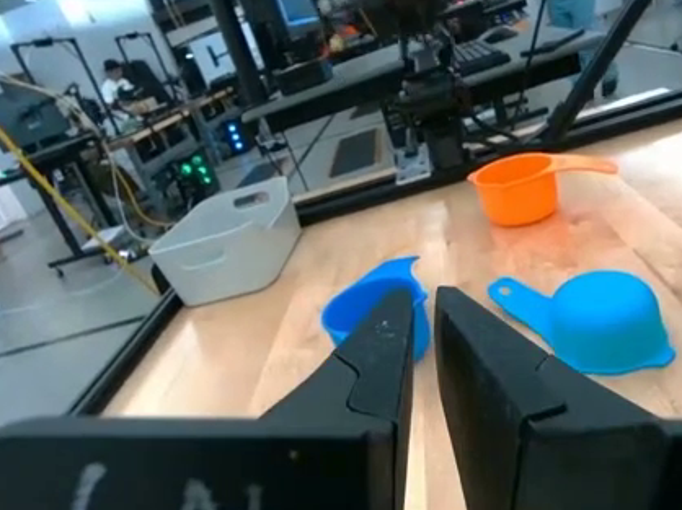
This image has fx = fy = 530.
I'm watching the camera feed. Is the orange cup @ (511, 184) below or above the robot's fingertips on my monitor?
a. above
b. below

a

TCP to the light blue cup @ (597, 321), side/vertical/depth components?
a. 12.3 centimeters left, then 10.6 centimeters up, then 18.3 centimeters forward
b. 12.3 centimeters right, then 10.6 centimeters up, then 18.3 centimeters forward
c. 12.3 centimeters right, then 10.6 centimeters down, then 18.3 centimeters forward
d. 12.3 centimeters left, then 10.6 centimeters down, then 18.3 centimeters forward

c

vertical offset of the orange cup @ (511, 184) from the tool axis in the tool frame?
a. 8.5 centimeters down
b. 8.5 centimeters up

a

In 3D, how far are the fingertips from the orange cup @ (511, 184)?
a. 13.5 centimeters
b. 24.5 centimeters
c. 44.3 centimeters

c

